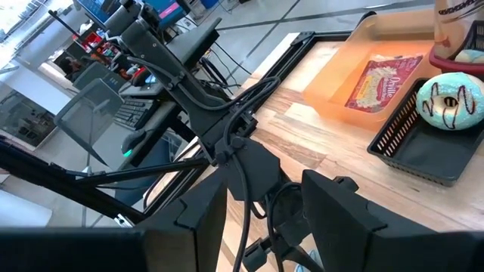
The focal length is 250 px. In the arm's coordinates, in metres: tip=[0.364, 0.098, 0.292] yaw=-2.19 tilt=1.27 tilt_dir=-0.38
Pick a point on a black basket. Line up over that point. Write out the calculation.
Black basket: pixel (427, 151)
Spot straight below the gripper: below the image
Gap right in the image ≈ 0.109 m
Gap up in the image ≈ 0.192 m
Image right, in the arm's axes = (cos(yaw), sin(yaw)) = (cos(-2.19), sin(-2.19)) = (-0.580, -0.814)
Image up, in the arm's axes = (-sin(yaw), cos(yaw)) = (0.814, -0.580)
Move = gap right × image right + gap up × image up = 0.109 × (-0.580, -0.814) + 0.192 × (0.814, -0.580) = (0.093, -0.200) m
Goal = tip + move = (0.364, 0.098) + (0.093, -0.200) = (0.457, -0.102) m
Distance to move = √(0.093² + (-0.200)²) = 0.221 m
Lined up before the move (within 0.02 m)? 0.221 ≥ 0.02, so no
